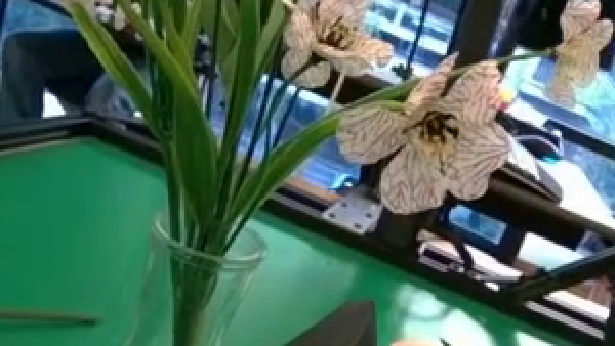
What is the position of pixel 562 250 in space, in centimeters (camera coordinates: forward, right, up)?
(103.9, 42.1, -12.8)

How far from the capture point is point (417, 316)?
2.064 ft

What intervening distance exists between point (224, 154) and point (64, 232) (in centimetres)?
36.8

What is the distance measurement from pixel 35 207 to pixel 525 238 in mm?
753

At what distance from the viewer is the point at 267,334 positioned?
52.3 centimetres

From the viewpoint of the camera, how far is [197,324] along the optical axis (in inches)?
11.01

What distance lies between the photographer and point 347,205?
2.658ft

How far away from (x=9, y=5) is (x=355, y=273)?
196.0 cm

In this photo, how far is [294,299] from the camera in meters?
0.587

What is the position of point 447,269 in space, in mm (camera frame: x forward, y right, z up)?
(726, 158, -108)

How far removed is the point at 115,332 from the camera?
465 millimetres

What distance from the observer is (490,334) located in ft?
2.118

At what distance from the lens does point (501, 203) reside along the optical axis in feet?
3.396

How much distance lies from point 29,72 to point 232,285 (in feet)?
8.077

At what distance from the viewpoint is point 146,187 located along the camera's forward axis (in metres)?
0.717

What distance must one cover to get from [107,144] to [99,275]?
0.303m

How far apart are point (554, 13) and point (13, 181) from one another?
477 millimetres

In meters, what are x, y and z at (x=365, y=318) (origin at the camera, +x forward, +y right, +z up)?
(0.096, 0.009, -0.021)
